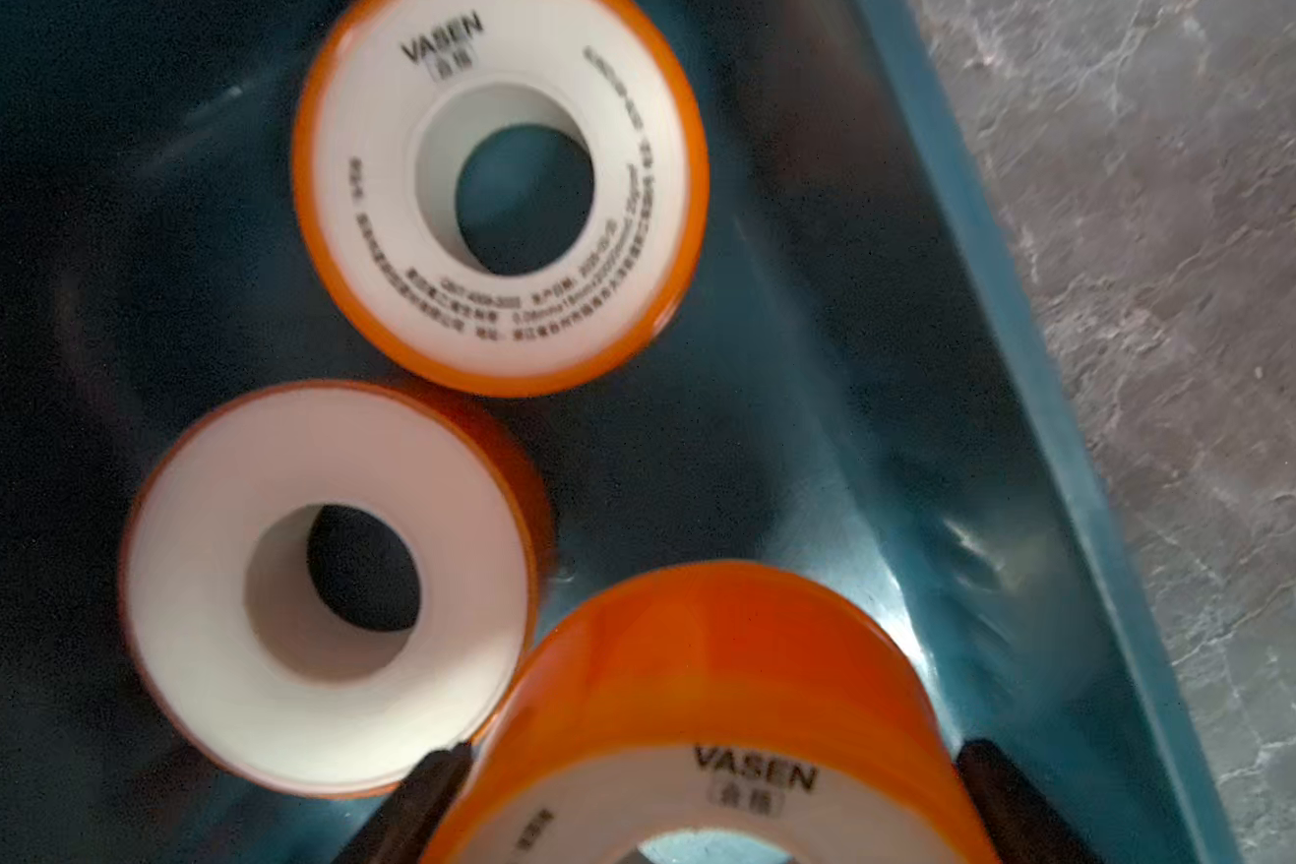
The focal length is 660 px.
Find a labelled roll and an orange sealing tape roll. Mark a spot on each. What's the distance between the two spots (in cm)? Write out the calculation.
Labelled roll: at (489, 40), depth ~ 11.1 cm
Orange sealing tape roll: at (318, 705), depth ~ 11.7 cm
Offset across the image ~ 11.1 cm
Depth offset = 11.7 - 11.1 = 0.6 cm
Straight-line distance = sqrt(offset across the image**2 + depth offset**2) = sqrt(11.1**2 + 0.6**2) = 11.1 cm
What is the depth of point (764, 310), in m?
0.140
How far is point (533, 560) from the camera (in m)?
0.118
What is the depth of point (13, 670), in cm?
10.6
